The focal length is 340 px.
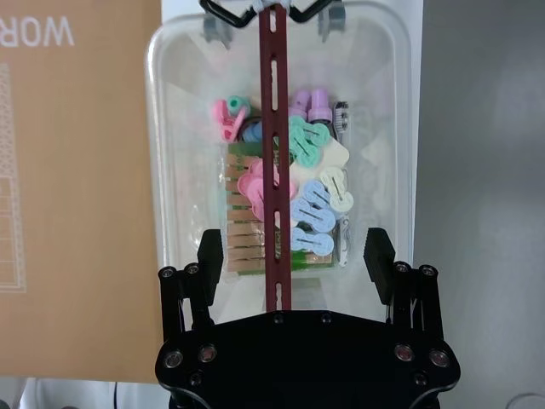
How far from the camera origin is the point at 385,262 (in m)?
0.160

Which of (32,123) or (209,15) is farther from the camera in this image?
(32,123)

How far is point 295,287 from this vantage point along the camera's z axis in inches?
15.64

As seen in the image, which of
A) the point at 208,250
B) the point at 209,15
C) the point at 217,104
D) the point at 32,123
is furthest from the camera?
the point at 32,123

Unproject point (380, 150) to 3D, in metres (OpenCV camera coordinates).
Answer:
(0.131, -0.065, 0.398)

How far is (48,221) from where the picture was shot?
18.66 inches

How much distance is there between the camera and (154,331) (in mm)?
483

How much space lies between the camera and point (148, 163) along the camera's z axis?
1.490ft

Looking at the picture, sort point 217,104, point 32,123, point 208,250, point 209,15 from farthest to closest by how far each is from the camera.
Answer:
point 32,123 → point 217,104 → point 209,15 → point 208,250

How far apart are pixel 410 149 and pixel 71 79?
43.9cm

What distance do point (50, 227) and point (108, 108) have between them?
7.49 inches

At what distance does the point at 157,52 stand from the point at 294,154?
182mm

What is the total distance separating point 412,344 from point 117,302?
47.0cm

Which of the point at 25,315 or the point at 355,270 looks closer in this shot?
the point at 355,270

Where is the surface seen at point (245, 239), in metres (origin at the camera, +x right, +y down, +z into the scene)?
(-0.030, 0.042, 0.400)

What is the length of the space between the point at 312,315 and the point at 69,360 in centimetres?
52.6

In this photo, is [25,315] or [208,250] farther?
[25,315]

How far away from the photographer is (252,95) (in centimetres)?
41.3

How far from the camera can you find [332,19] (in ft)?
0.849

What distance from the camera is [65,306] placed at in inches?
19.23

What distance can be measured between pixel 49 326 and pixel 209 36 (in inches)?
18.75

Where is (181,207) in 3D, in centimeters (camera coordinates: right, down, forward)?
(-8.0, 0.2, 30.0)

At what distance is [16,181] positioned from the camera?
468 millimetres
